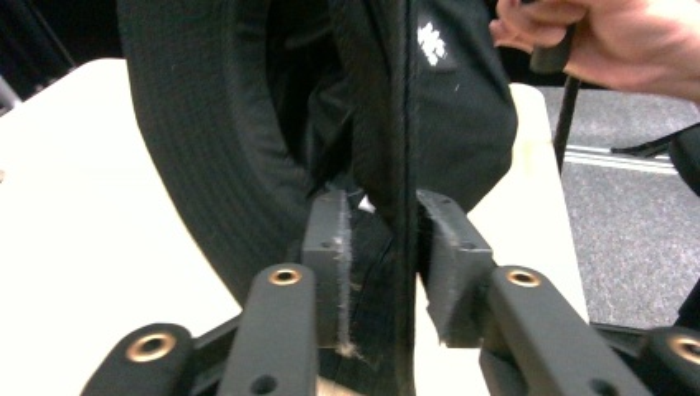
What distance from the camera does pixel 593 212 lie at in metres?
1.034

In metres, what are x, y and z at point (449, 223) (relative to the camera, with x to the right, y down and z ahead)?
(0.025, 0.006, 0.086)

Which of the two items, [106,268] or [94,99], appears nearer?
[106,268]

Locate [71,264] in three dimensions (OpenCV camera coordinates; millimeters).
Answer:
(-201, 49, 258)

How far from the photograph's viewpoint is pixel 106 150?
350mm

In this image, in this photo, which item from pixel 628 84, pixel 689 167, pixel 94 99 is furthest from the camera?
pixel 94 99

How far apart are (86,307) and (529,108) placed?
0.411 metres

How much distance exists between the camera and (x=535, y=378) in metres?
0.052

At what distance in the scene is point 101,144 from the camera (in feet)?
1.172

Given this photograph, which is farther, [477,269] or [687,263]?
[687,263]

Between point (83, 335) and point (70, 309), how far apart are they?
0.084 feet

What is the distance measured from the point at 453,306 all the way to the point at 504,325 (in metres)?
0.015

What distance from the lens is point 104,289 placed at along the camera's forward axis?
243 mm

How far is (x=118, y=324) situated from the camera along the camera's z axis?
225 millimetres

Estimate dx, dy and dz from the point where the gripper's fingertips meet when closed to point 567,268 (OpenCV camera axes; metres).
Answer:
(0.134, 0.040, 0.122)

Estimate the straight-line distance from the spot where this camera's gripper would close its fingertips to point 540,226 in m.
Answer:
0.195

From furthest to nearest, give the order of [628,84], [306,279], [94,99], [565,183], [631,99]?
[631,99]
[565,183]
[94,99]
[628,84]
[306,279]

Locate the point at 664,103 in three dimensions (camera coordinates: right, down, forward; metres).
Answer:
(1.226, -0.366, 1.375)

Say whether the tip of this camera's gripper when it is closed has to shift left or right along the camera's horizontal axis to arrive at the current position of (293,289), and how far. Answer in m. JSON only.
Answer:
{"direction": "left", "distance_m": 0.021}

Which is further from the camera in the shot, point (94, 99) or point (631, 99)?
point (631, 99)

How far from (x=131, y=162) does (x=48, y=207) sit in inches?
2.87

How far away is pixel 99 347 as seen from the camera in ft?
0.706

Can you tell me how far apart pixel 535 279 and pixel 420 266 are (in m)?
0.033

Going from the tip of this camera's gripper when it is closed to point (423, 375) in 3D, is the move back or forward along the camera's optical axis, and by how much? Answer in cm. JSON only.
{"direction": "forward", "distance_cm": 8.2}

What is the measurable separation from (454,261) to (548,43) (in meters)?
0.235

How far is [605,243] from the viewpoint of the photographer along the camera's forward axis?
0.961 metres

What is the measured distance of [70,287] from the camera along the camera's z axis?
24.5 cm
